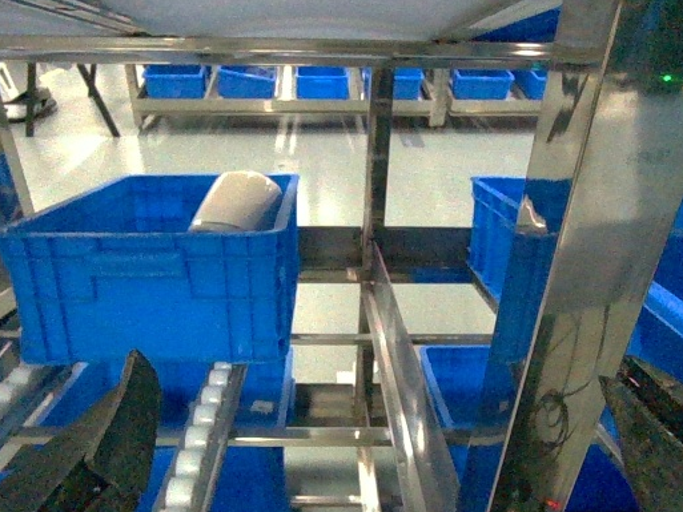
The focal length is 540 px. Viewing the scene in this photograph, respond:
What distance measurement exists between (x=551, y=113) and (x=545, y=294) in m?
0.063

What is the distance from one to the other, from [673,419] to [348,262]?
0.967m

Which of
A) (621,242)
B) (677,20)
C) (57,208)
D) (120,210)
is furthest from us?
(120,210)

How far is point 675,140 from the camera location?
0.163 m

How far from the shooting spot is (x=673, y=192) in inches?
6.77

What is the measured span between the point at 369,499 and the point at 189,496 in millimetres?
734

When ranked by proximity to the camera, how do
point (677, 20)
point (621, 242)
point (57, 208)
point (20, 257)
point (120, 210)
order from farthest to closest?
1. point (120, 210)
2. point (57, 208)
3. point (20, 257)
4. point (621, 242)
5. point (677, 20)

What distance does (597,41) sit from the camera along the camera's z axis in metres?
0.156

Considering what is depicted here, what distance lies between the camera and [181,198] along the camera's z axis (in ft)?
3.265

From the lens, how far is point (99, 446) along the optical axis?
76mm

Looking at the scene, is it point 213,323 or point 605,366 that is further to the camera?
point 213,323

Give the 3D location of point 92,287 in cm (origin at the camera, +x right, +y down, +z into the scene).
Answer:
(-27.7, 3.5, 59.6)

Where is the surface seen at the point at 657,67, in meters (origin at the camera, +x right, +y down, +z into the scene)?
(0.090, -0.054, 0.153)

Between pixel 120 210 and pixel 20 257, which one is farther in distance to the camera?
pixel 120 210

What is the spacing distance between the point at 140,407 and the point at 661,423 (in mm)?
85

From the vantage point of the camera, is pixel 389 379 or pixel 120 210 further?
pixel 120 210

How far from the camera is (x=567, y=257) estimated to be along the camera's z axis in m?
0.184

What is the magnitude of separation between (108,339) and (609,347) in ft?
1.841

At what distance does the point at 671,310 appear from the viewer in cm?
39.7

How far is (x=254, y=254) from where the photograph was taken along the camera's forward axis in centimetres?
59.9

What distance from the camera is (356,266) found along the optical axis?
3.427ft

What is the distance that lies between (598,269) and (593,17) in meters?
0.081

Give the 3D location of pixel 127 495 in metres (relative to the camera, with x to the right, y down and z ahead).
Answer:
(-0.034, 0.038, 0.084)
